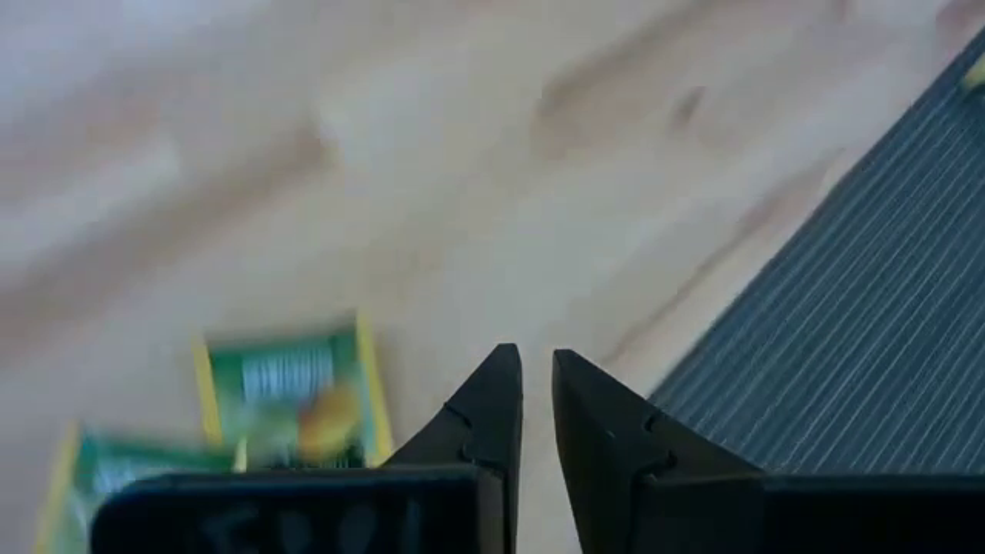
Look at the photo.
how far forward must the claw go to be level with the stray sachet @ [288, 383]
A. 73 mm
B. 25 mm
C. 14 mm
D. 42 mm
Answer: A
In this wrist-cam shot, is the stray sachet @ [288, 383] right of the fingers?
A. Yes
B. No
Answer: B
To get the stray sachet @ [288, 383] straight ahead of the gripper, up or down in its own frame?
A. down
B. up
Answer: A
